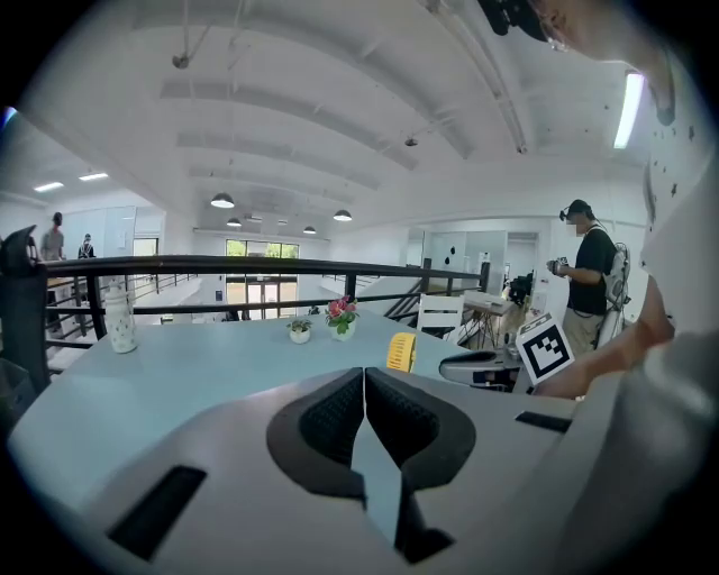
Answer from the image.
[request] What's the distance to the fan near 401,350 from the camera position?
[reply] 0.28 metres
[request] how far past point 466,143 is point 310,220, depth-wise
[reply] 4.51 metres
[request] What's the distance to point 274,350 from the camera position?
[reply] 0.45 metres
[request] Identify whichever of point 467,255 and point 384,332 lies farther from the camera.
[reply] point 467,255
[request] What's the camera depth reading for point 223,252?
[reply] 5.19 metres
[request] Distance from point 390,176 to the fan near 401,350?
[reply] 5.48 metres
